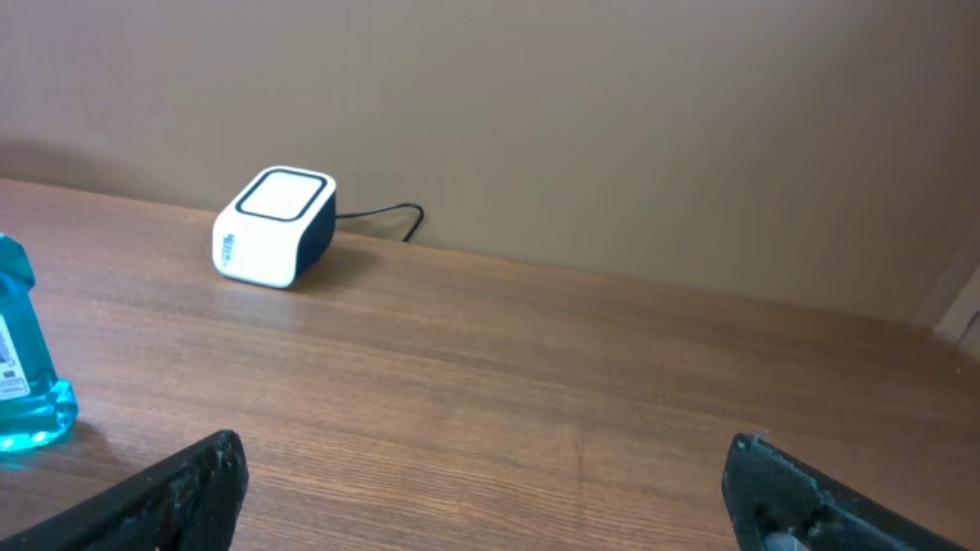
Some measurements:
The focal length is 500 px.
The bottle sits 285 millimeters from the camera.
Lining my fingers up with the bottle takes a sideways move of 260 millimeters to the left.
